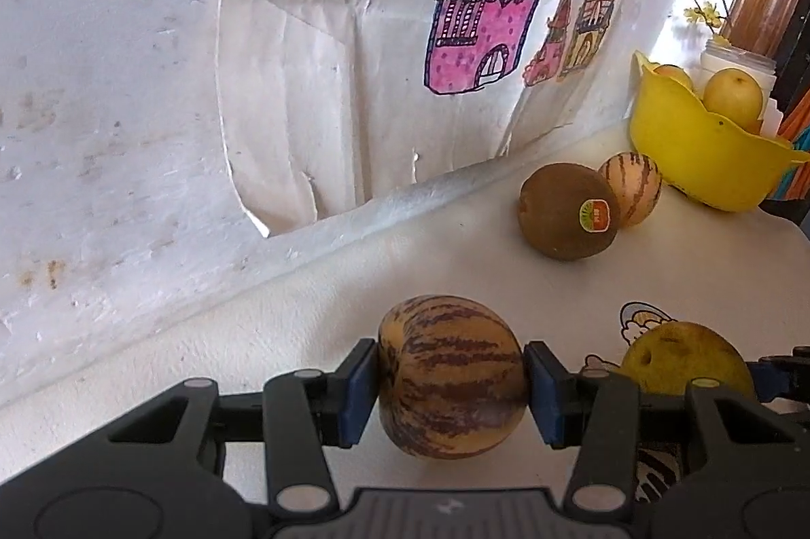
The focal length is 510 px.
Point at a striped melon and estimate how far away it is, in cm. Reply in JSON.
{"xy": [452, 377], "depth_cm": 12.9}
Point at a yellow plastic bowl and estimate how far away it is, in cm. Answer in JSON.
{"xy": [719, 165], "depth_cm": 41.8}
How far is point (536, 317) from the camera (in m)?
0.238
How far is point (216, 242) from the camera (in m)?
0.163
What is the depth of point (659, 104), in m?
0.443
